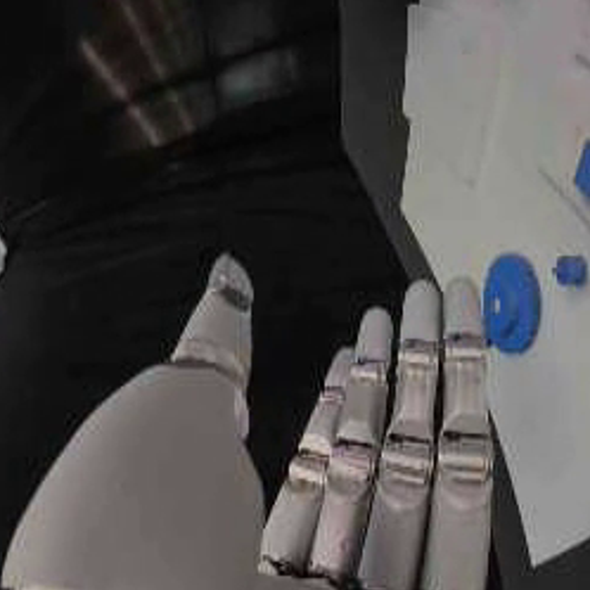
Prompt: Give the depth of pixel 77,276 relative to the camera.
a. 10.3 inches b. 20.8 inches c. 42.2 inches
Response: c

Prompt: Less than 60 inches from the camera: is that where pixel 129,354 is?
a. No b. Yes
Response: b

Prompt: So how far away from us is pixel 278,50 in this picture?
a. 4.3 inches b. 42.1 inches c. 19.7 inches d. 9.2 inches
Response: b

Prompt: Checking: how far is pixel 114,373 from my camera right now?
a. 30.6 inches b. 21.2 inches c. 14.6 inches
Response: a

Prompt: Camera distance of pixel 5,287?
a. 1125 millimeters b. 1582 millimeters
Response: a

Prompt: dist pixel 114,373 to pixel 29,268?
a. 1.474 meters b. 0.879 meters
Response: b

